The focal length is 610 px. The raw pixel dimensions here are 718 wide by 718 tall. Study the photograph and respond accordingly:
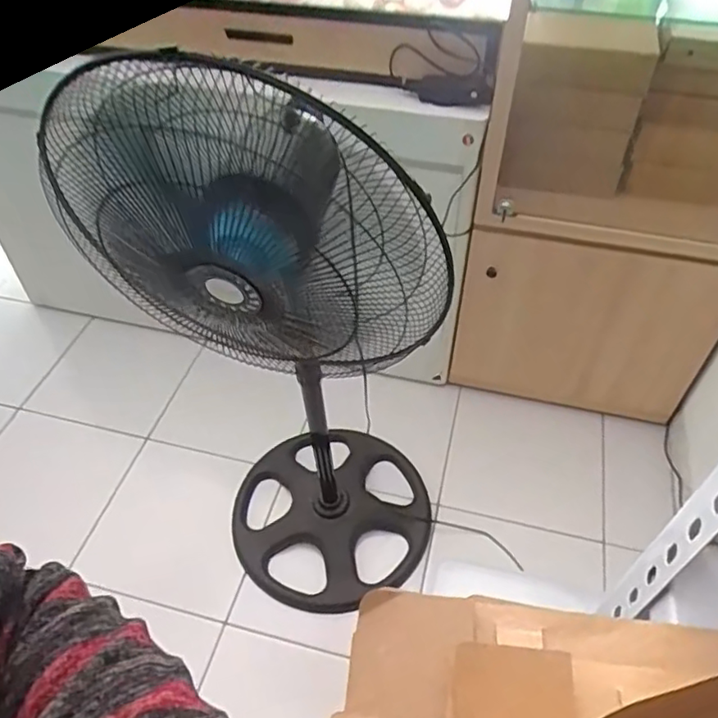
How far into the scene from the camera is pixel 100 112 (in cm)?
61.5

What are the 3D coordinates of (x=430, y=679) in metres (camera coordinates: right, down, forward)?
(0.031, 0.140, 0.267)

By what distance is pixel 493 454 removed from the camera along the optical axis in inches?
74.57

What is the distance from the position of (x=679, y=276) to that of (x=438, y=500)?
777 mm

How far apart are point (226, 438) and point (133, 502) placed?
325 millimetres

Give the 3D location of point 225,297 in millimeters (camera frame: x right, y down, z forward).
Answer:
(-156, -73, 716)

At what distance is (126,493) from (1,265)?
2.923 feet

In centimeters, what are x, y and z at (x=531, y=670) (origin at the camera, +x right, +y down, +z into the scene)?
(7.4, 13.3, 26.0)

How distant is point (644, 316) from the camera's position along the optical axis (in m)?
1.48

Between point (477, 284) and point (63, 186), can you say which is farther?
point (477, 284)

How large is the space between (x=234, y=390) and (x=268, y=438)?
166 mm

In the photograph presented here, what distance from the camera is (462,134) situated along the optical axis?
1259 millimetres

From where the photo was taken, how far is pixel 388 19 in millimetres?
1205

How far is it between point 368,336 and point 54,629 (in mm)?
641

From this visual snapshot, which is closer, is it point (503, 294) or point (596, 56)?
point (596, 56)

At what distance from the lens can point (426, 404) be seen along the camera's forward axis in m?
1.87

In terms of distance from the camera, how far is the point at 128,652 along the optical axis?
247mm

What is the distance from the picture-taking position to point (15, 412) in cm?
174.2

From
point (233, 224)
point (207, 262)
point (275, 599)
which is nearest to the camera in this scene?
point (233, 224)

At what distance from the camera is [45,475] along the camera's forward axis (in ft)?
5.92

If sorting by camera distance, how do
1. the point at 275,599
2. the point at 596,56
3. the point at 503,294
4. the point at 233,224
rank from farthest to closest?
the point at 503,294 → the point at 275,599 → the point at 596,56 → the point at 233,224

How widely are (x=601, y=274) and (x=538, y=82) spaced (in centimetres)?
46.2

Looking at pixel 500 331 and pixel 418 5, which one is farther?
pixel 500 331
